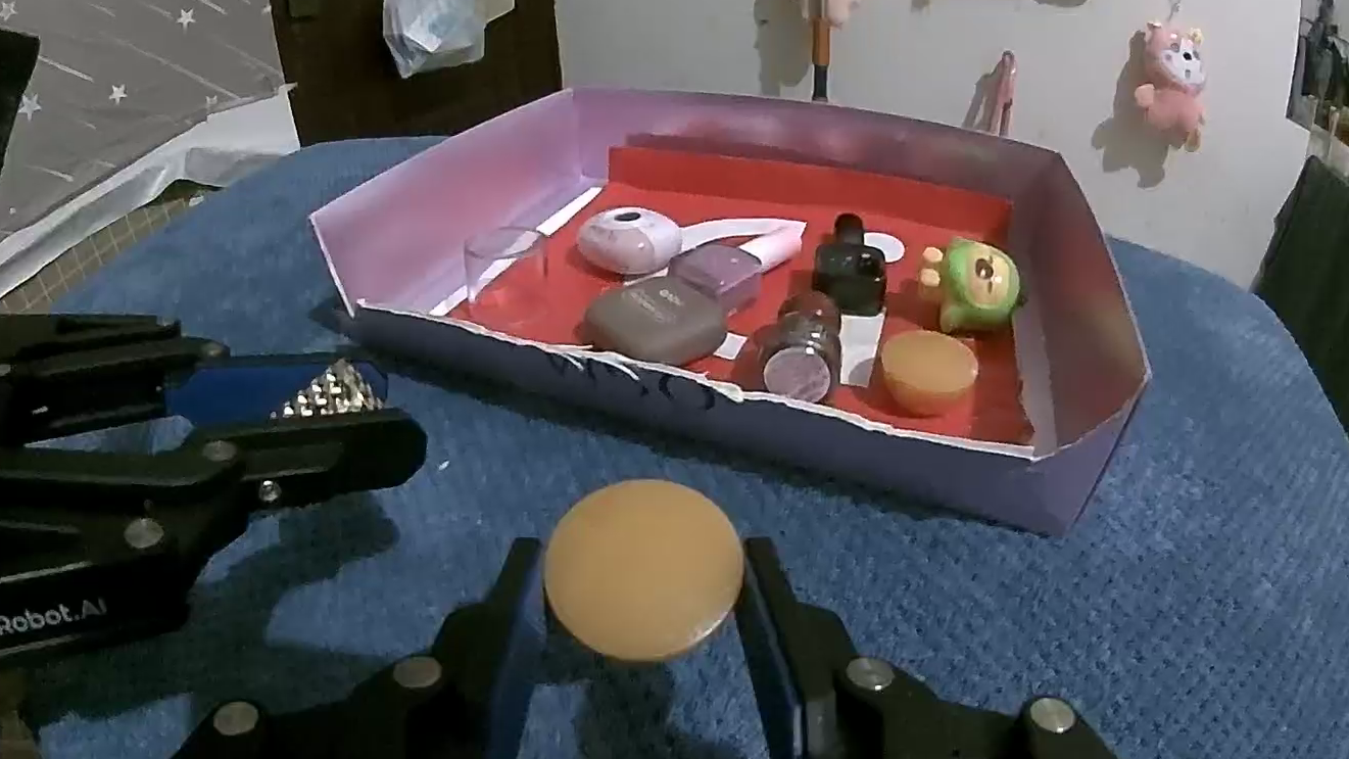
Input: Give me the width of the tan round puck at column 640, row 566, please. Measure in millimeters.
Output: roughly 36 mm
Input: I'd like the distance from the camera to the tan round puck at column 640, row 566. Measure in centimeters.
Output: roughly 11.2 cm
